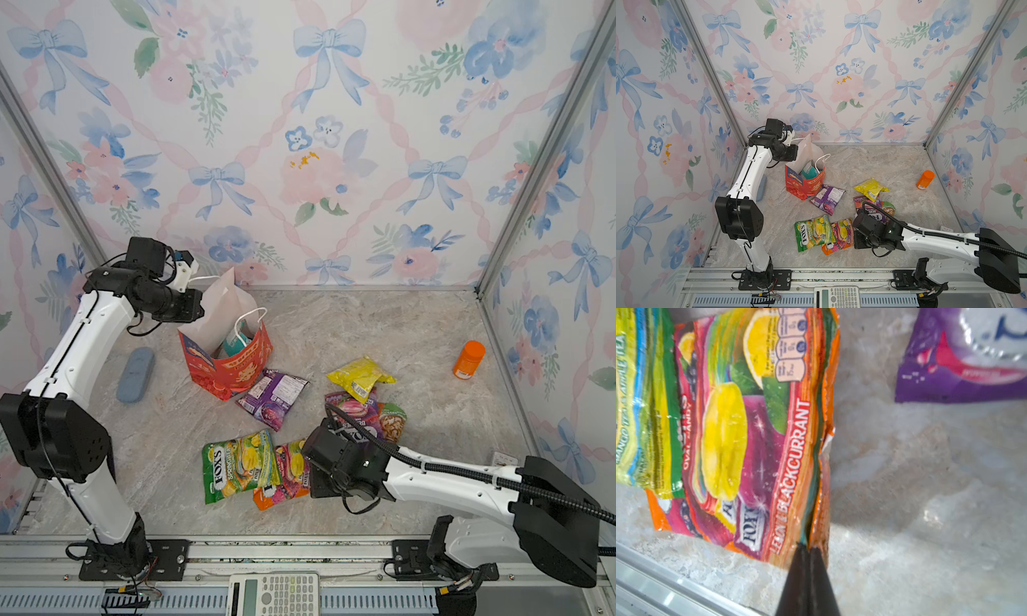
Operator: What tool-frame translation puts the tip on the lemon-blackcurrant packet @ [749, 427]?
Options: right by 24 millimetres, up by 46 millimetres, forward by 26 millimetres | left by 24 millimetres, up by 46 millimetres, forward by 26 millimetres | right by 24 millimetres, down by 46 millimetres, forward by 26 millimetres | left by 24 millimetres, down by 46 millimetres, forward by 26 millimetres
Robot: left by 24 millimetres, up by 46 millimetres, forward by 26 millimetres
